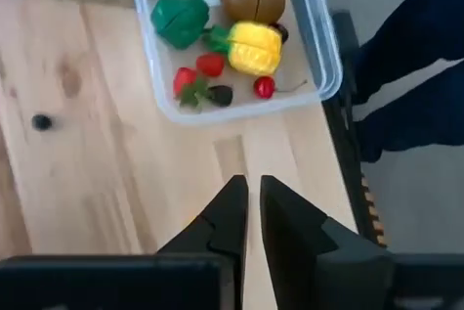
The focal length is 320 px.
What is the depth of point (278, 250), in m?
0.082
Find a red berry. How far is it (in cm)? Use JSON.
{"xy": [211, 62], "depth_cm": 30.4}
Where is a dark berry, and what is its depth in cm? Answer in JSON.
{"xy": [42, 120], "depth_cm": 28.3}
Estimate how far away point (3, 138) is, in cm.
27.8
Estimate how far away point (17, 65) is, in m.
0.287
